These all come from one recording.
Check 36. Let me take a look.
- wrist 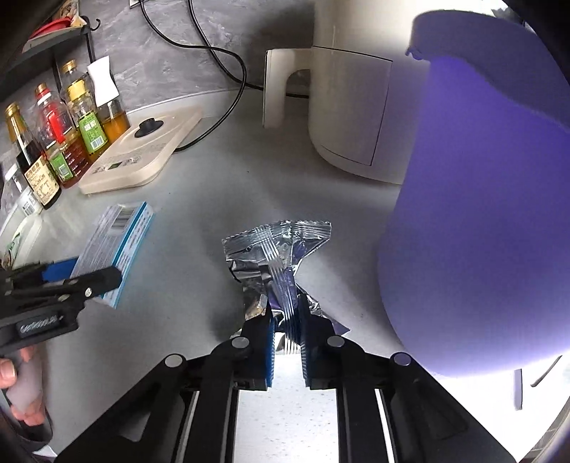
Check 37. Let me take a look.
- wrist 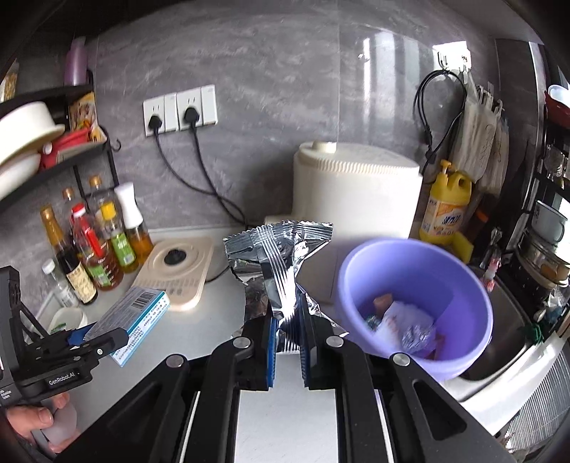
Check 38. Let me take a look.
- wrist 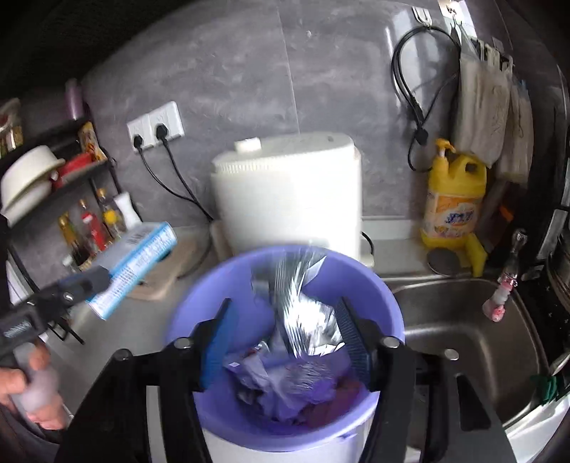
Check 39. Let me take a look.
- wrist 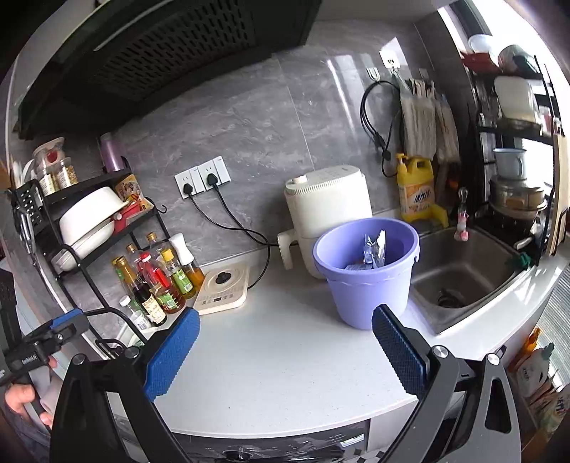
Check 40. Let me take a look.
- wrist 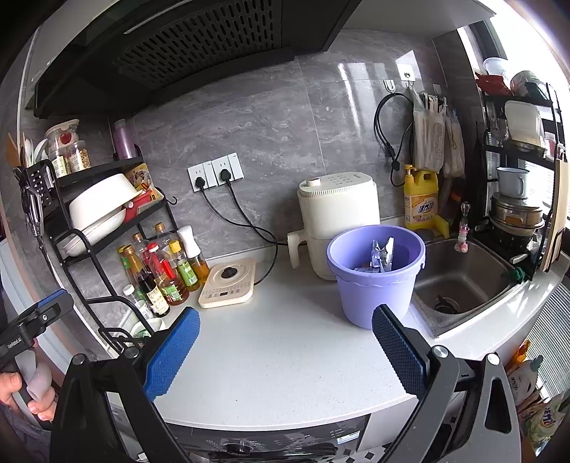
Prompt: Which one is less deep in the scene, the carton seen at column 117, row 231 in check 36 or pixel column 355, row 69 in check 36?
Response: pixel column 355, row 69 in check 36

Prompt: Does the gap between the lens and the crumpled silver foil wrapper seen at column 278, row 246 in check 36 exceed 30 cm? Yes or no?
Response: no

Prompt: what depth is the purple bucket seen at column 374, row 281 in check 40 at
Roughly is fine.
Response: 32 cm

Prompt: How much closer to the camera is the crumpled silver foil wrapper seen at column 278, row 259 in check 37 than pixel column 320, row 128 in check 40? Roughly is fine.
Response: 51 cm

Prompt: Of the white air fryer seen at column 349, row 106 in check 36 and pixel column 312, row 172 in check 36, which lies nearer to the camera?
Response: the white air fryer seen at column 349, row 106 in check 36

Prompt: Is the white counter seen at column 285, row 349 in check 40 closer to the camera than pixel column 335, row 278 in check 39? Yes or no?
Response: no

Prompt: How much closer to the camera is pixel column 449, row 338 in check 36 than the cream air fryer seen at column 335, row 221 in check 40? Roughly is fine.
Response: 43 cm

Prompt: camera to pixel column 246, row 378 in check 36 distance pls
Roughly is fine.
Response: 6 cm

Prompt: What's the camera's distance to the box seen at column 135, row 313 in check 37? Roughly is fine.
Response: 18 cm

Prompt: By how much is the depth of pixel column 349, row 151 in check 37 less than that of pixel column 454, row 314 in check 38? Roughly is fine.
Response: 7 cm

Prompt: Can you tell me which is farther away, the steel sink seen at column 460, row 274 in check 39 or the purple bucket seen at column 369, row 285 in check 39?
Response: the steel sink

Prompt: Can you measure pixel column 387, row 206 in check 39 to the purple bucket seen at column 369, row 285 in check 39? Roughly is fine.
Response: 52 cm

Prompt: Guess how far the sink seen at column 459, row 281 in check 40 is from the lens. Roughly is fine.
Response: 60 cm

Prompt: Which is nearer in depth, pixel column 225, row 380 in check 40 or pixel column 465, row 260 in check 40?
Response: pixel column 225, row 380 in check 40

